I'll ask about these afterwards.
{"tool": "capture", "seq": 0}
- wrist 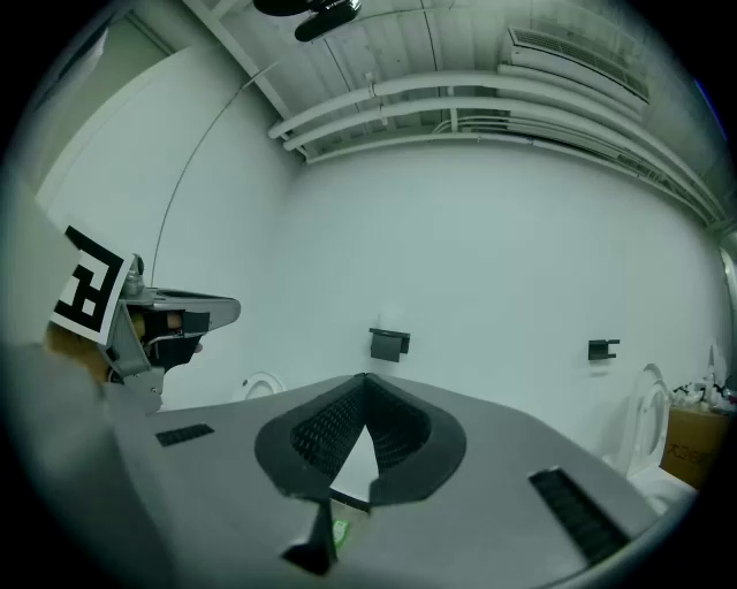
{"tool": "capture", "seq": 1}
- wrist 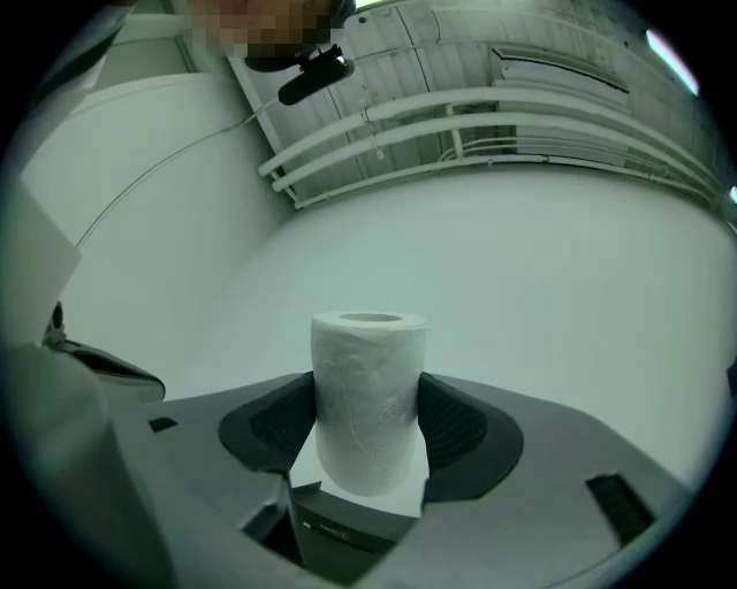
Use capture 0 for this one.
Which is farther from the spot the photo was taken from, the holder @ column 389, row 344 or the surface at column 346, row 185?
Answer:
the surface at column 346, row 185
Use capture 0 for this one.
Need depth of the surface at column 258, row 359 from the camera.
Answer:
I'd say 1.123 meters.
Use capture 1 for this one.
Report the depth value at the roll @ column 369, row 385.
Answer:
0.073 meters.
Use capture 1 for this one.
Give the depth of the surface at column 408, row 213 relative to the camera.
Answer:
About 0.736 meters from the camera.
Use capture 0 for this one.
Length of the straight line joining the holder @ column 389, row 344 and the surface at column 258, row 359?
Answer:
My estimate is 1.030 meters.
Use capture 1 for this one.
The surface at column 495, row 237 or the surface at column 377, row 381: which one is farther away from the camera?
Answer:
The surface at column 495, row 237.
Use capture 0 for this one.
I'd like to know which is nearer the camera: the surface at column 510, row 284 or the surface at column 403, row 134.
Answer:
That's the surface at column 510, row 284.
